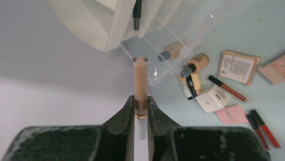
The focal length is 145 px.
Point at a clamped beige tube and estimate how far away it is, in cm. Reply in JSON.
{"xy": [140, 83], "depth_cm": 12.4}
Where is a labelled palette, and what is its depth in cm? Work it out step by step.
Pixel: (238, 67)
Endpoints: (234, 80), (242, 54)
Span in the image = √((242 - 234)² + (80 - 54)²) = 27 px
Actual span ≈ 6.3 cm
Distance from the camera = focal length × actual span / span in the image = 145 × 6.3 / 27 = 33.8 cm
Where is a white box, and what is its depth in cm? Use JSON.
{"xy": [213, 98], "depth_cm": 36.6}
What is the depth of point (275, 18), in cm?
24.6
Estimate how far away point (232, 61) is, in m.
0.32
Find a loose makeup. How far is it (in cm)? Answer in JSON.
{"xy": [208, 91], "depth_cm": 37.4}
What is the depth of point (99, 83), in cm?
56.1
